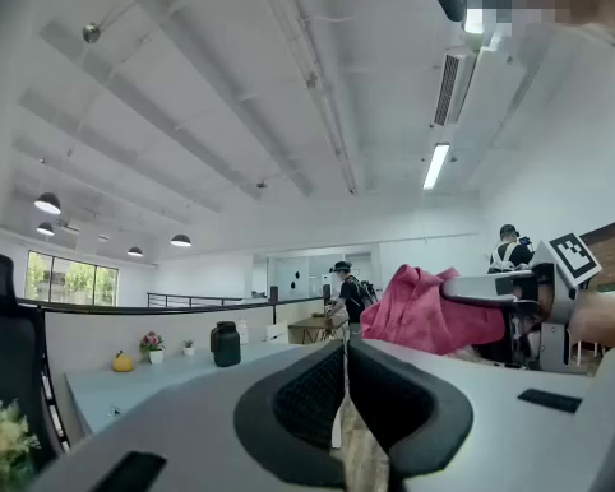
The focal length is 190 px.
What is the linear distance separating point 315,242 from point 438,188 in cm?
312.8

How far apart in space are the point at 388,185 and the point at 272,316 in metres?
3.783

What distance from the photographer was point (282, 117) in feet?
8.667

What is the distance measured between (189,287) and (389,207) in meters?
6.248

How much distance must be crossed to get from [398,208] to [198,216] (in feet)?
19.443

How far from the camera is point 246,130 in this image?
295.3cm

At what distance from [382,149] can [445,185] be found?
179.0 cm

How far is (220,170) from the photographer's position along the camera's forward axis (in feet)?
12.873

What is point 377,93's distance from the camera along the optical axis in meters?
2.027

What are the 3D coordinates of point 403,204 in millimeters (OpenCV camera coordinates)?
(2155, -954, 3939)

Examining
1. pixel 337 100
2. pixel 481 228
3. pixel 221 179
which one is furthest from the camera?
pixel 221 179

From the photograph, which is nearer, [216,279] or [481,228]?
[481,228]

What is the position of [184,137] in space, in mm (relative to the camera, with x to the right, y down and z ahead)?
(-2283, -1930, 3005)

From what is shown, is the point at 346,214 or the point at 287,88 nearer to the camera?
the point at 287,88

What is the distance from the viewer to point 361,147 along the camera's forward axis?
3.064 metres

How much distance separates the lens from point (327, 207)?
4.641 metres

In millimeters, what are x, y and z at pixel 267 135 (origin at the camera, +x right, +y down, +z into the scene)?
(-725, -1856, 3026)

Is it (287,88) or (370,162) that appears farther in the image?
(370,162)

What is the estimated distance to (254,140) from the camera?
3.123m

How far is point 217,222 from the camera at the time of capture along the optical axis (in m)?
5.809

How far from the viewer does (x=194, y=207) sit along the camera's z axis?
17.805ft

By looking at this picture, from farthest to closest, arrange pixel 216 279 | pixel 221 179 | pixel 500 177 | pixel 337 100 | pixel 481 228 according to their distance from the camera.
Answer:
pixel 216 279, pixel 221 179, pixel 481 228, pixel 500 177, pixel 337 100

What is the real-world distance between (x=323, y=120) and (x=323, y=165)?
1.236 m
